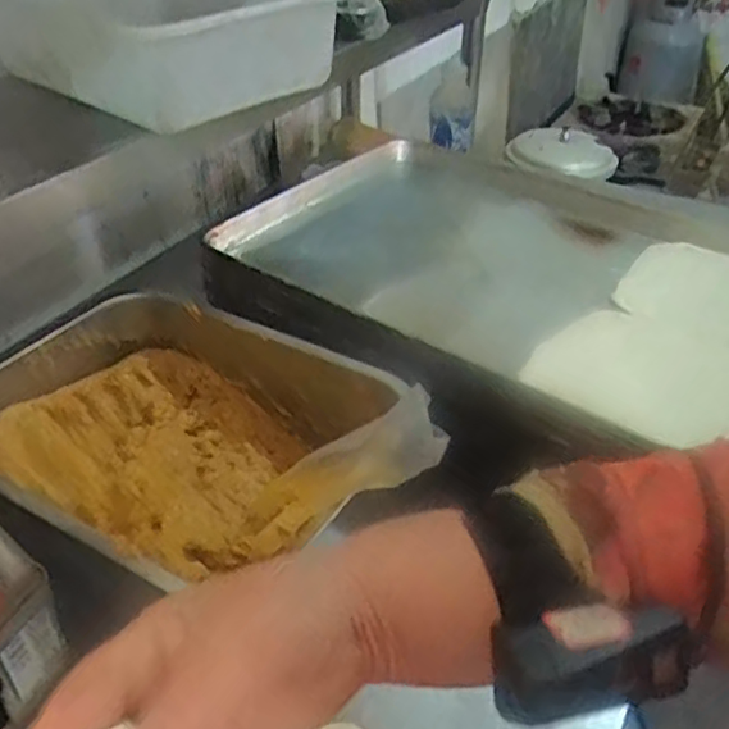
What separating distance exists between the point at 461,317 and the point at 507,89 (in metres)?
1.54

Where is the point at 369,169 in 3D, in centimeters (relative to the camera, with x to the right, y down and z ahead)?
(0.7, -25.7, 98.8)

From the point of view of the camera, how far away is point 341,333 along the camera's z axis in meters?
0.73

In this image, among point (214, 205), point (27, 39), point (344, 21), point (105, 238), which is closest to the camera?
point (27, 39)

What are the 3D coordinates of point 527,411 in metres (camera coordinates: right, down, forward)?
(0.138, 0.040, 0.630)

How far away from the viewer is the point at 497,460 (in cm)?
67.9

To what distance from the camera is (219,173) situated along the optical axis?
4.061 feet

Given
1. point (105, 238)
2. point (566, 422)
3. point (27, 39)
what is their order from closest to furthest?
point (566, 422), point (27, 39), point (105, 238)

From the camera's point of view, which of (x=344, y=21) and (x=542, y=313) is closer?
(x=542, y=313)

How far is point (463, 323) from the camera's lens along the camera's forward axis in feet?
2.85

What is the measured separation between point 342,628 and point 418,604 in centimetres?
3.2

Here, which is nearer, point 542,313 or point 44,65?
point 44,65

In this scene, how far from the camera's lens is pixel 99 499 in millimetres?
592

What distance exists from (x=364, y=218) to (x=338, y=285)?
0.09 m

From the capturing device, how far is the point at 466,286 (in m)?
0.85

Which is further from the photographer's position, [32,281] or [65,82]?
[32,281]

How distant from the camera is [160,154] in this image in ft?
3.69

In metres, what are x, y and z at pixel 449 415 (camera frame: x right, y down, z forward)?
(0.078, 0.047, 0.685)

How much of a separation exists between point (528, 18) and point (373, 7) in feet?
5.19

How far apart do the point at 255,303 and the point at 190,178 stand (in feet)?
1.55

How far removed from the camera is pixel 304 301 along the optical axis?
0.75 meters

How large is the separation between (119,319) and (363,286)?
0.30 meters

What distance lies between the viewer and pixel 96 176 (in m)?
1.04
